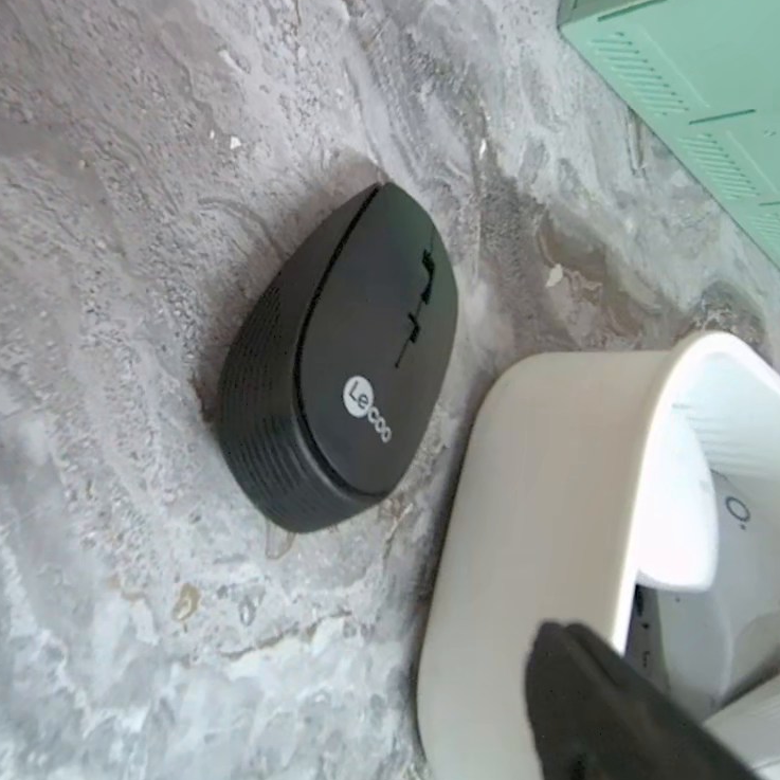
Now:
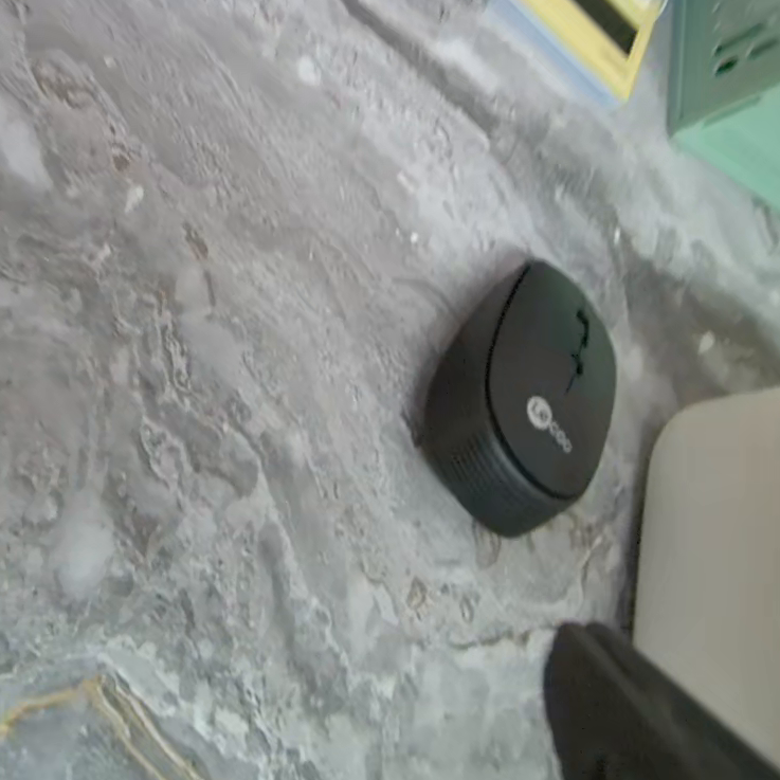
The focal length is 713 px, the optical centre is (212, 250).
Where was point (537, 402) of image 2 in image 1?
[357, 383]
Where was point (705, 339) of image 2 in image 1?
[554, 272]
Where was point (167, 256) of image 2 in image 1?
out of view
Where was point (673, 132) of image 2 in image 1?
[562, 24]
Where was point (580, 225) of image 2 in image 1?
[443, 135]
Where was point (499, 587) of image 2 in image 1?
[288, 578]
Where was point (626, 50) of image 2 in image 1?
out of view
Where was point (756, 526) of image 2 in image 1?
[579, 523]
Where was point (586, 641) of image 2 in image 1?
on the gripper
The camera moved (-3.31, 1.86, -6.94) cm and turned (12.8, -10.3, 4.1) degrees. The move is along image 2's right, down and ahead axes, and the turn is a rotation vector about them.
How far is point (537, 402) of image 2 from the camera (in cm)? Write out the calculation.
Match in image 1: (357, 383)
Lens distortion: small, but non-square pixels can throw off triangulation
Depth ≈ 22.5 cm
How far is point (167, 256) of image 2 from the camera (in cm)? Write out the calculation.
Match in image 1: out of view, so can't triangulate
Depth ≈ 21.9 cm
